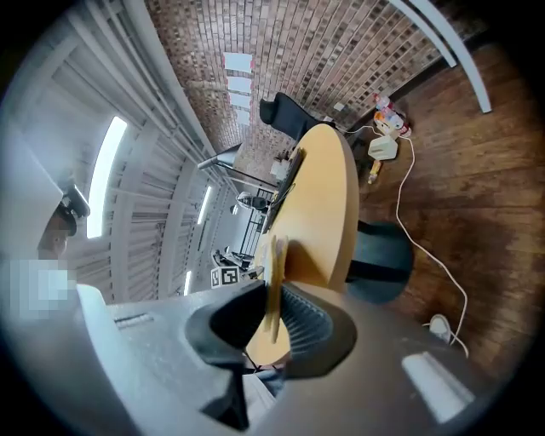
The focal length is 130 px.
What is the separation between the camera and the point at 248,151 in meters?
2.729

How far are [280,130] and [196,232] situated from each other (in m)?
4.700

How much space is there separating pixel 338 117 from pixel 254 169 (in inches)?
113.83

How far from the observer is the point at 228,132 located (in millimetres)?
2139

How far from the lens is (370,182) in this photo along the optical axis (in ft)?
3.116

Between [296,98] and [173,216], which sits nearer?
[296,98]

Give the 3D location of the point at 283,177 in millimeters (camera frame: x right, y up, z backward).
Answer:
(50, 210, -658)

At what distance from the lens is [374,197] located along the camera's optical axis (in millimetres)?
890

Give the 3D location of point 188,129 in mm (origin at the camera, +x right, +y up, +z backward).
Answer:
(-1800, 1874, -2107)

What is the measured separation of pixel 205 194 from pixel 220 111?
2531 millimetres

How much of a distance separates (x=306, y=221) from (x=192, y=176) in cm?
358.2

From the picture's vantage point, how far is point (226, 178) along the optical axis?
4921 millimetres

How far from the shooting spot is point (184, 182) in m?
2.827

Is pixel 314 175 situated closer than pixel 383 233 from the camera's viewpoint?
Yes

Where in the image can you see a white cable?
(424, 249)

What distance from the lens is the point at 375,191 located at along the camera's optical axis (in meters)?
0.884

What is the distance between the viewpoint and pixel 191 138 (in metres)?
2.154
